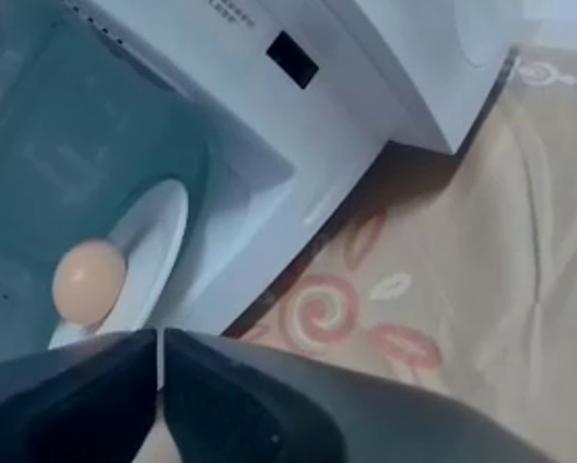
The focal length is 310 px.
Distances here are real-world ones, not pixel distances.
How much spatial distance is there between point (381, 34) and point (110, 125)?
0.283 m

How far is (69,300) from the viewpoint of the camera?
0.146 m

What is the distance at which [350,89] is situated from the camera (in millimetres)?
132

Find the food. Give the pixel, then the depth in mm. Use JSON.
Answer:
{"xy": [89, 278], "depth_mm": 149}

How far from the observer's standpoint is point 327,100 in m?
0.130

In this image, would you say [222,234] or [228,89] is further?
[222,234]

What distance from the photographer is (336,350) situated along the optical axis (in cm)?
15.4

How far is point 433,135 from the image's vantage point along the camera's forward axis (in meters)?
0.133

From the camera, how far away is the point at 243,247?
14.3cm

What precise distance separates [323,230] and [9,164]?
1.058 feet

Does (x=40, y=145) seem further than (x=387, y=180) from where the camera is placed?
Yes

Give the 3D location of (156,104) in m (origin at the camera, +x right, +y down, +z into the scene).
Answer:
(-0.130, -0.131, 0.286)

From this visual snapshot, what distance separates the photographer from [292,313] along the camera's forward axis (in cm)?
17.7

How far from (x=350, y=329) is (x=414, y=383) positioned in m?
0.038

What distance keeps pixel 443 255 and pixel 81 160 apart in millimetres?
322

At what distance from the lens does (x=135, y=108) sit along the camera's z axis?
0.279m

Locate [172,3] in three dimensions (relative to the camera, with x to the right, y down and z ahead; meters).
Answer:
(-0.034, -0.078, 0.085)

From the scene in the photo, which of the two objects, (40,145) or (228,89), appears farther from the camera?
(40,145)
